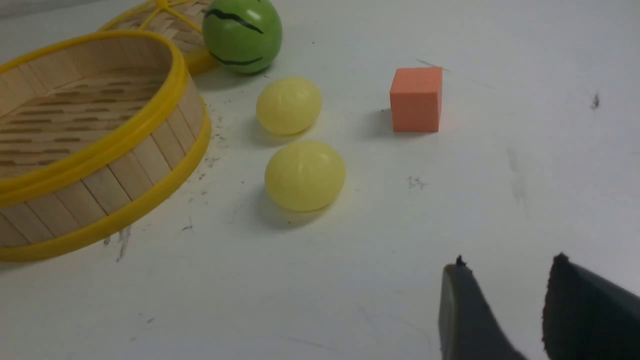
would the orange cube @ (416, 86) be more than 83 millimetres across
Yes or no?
No

